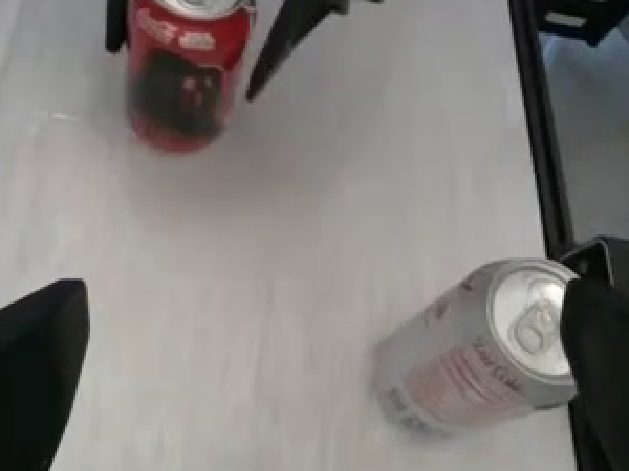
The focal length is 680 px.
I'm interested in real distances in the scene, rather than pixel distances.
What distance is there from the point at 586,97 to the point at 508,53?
1377mm

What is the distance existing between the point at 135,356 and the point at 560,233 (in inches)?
11.35

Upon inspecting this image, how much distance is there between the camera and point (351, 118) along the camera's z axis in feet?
1.521

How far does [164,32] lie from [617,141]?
5.399ft

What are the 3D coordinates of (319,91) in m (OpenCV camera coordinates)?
(0.003, -0.100, 0.466)

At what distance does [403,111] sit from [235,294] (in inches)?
7.17

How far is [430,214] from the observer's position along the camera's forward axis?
0.448 metres

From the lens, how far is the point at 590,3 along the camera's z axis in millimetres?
767

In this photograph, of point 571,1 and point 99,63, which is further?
point 571,1

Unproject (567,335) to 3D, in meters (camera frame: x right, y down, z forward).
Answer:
(0.039, 0.015, 0.110)

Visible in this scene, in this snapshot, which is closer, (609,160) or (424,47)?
(424,47)

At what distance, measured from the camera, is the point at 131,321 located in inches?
14.49

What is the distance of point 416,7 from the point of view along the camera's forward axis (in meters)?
0.521

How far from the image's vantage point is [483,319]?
11.33 inches

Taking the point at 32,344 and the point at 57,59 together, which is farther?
the point at 57,59

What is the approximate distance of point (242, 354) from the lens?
37.9 cm

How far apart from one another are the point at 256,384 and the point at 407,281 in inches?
4.51

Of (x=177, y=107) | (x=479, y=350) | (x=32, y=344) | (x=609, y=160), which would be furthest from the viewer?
(x=609, y=160)

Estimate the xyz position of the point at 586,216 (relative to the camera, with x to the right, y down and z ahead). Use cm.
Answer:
(61.7, -4.6, 161.1)

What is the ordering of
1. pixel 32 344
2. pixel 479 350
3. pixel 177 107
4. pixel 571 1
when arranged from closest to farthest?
pixel 32 344 → pixel 479 350 → pixel 177 107 → pixel 571 1

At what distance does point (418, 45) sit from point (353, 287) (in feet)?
0.672

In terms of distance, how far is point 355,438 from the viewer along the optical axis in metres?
0.378

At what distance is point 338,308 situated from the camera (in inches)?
15.93
